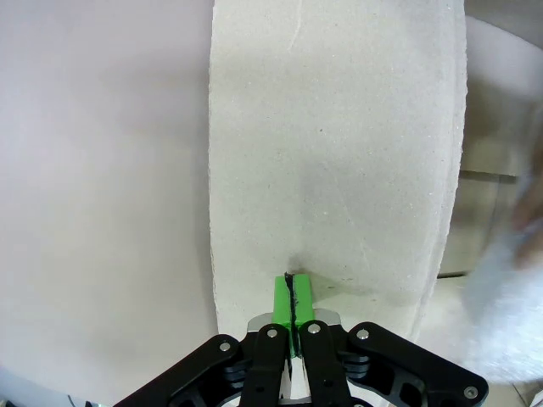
**Question:** How far from the camera would you say the spot at (391, 298) is?
1) 47cm
2) 16cm
3) 27cm
4) 9cm
**Answer:** 2

**Question:** How far is the spot at (189, 193) from me, looking through this camera?
1) 21cm
2) 3cm
3) 10cm
4) 5cm
**Answer:** 1

**Question:** which is deeper the spot at (307, 59) or the spot at (158, 357)
1) the spot at (158, 357)
2) the spot at (307, 59)
**Answer:** 1

**Question:** Calculate the distance from the spot at (71, 361) to the spot at (158, 357).
1) 24cm
2) 50cm
3) 12cm
**Answer:** 3

**Question:** The spot at (367, 53) is how far from the camera?
1) 13cm
2) 27cm
**Answer:** 1

**Question:** From this vantage point, how far off is the spot at (116, 23)?
1) 28cm
2) 17cm
**Answer:** 2

